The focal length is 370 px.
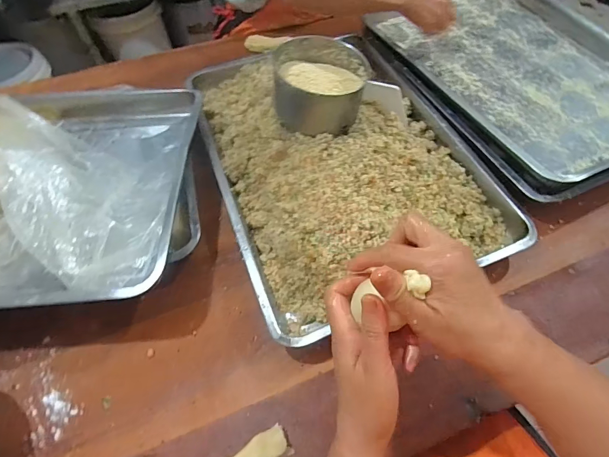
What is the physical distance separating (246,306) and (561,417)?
14.81 inches

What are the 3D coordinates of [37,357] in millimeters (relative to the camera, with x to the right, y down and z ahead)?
(-343, 167, 516)

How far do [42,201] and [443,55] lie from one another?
0.751m

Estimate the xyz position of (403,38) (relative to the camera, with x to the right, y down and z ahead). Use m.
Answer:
(0.218, -0.414, 0.798)

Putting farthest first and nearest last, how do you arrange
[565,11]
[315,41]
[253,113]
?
[565,11]
[253,113]
[315,41]

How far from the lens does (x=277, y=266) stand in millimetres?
522

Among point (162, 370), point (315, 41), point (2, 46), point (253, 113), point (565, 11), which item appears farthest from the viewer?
point (2, 46)

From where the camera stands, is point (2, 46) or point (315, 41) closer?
point (315, 41)

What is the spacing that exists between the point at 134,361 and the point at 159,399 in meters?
0.062

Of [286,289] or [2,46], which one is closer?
[286,289]

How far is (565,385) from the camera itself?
0.269 m

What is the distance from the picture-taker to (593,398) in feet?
0.869

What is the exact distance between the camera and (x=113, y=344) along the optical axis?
1.725 feet

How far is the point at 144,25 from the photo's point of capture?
1655mm

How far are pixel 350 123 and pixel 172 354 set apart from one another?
1.343 ft

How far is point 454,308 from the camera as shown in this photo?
266mm

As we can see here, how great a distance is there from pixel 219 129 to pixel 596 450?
0.653 m

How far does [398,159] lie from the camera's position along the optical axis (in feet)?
1.824

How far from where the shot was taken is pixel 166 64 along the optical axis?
2.939 feet

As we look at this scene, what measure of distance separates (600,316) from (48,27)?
1.939 metres

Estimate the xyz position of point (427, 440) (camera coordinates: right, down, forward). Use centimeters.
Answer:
(14.2, 24.4, 41.8)

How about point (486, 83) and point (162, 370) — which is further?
point (486, 83)

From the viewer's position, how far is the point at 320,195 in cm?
52.4
